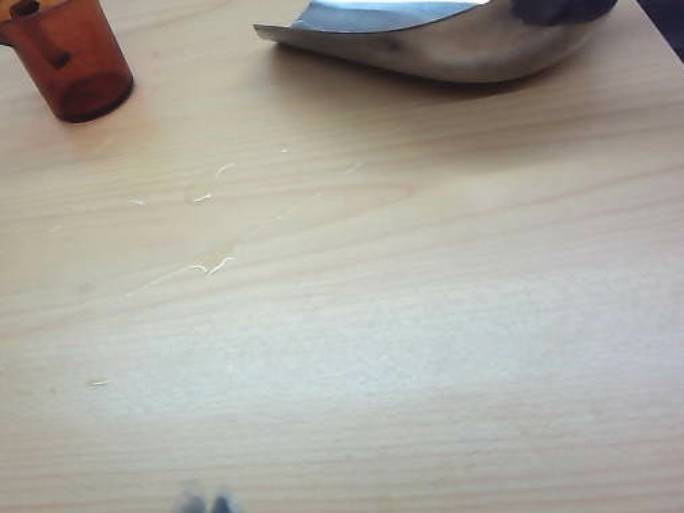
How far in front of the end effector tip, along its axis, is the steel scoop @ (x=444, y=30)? Around 0.186m
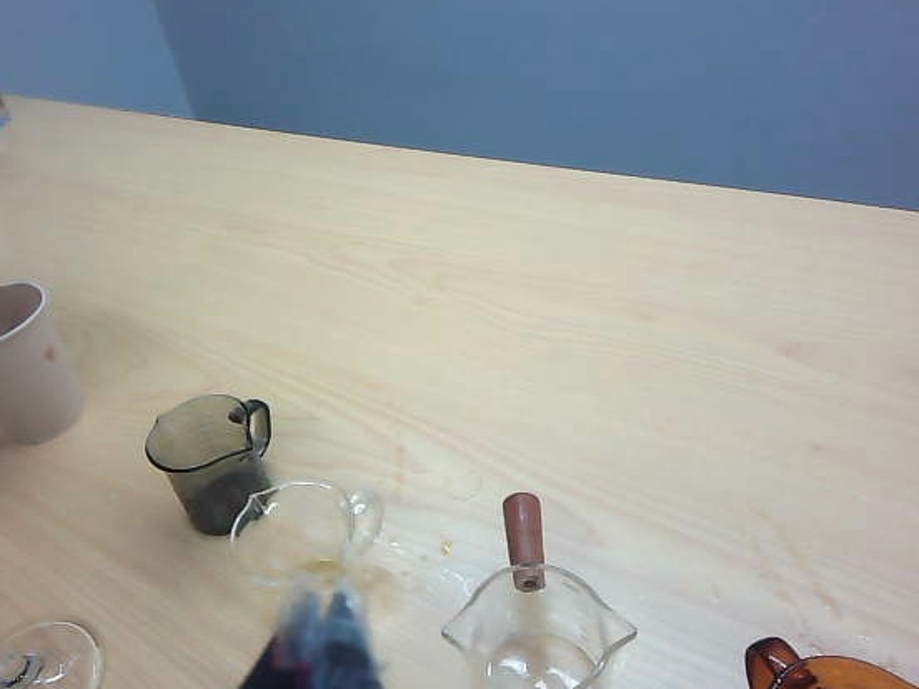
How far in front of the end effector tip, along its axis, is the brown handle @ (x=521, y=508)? Around 0.202m
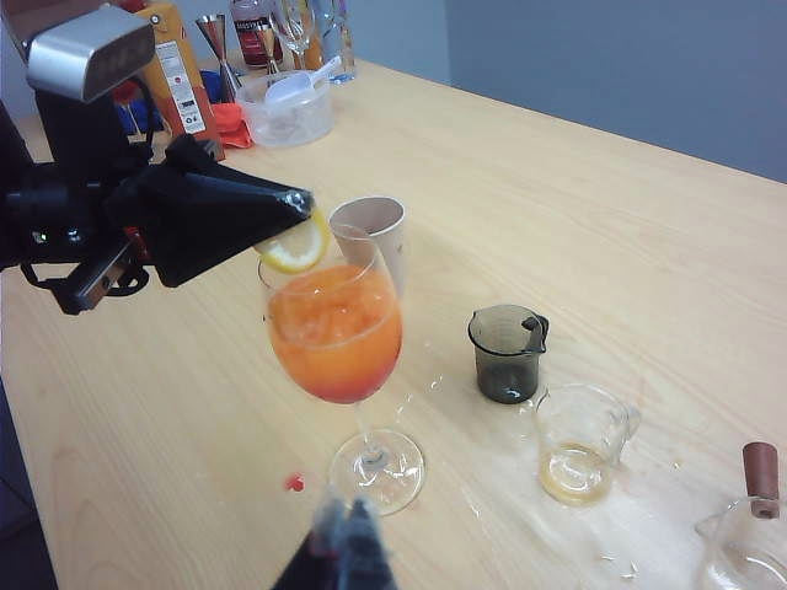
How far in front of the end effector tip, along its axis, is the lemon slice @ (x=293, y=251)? Around 0.220m
